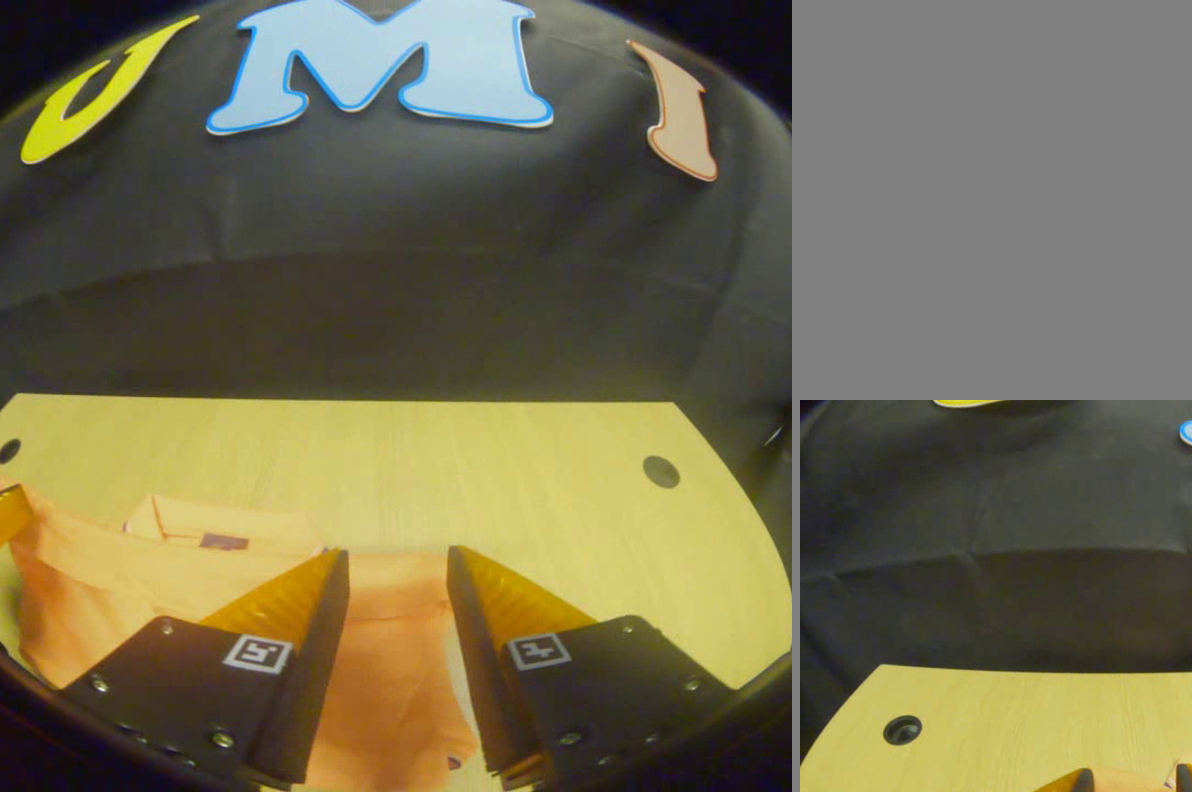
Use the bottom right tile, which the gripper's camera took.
**Measure the point at (1147, 498) to the wooden table at (1063, 712), straight line.
A. 0.524 m B. 0.835 m C. 0.329 m D. 0.207 m**
C

**How much depth separates the point at (1125, 425) from the point at (967, 450)?
A. 0.061 m B. 0.188 m C. 0.129 m D. 0.089 m**
D

**Checking: how far is the wooden table at (1063, 712) from my camera right now?
A. 0.113 m B. 0.183 m C. 0.298 m**
C

